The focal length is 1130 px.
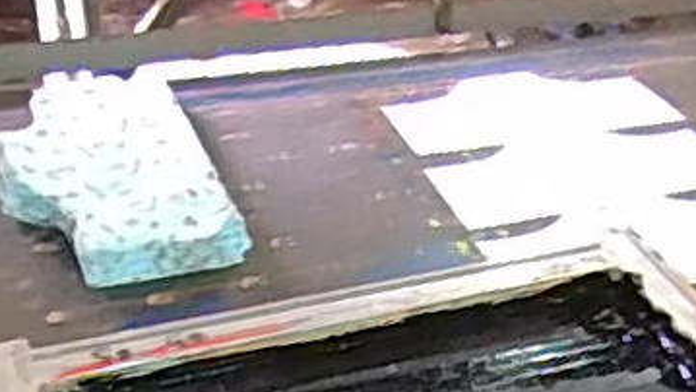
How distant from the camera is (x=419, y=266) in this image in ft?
3.27

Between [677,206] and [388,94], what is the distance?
37.2 centimetres

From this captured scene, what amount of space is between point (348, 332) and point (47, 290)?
0.25m

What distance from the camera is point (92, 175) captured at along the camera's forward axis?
1045 millimetres

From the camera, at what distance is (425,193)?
3.609ft

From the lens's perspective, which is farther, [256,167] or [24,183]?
[256,167]

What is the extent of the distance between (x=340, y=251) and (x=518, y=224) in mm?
175

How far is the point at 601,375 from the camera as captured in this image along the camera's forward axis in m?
0.84

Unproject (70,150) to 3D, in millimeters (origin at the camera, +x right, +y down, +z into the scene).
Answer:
(-260, -42, 1088)

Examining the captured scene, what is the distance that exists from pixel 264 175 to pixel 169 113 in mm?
132

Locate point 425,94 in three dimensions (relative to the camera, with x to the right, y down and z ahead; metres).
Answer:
(0.090, -0.117, 1.308)

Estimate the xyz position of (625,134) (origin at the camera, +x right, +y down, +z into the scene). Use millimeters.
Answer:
(299, -66, 1207)

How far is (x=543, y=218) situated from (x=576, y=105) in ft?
0.87

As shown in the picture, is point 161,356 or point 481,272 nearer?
point 161,356

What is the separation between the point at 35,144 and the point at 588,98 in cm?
61.3

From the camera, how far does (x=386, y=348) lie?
868 mm

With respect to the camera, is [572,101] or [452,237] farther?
[572,101]

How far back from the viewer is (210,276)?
96.5cm

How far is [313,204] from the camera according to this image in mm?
1078

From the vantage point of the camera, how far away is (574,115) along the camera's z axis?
1257mm

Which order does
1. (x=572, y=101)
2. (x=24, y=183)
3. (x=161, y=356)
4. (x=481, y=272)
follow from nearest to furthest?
1. (x=161, y=356)
2. (x=481, y=272)
3. (x=24, y=183)
4. (x=572, y=101)

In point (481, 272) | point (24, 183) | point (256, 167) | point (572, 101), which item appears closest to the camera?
point (481, 272)

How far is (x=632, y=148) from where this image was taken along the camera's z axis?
1182mm
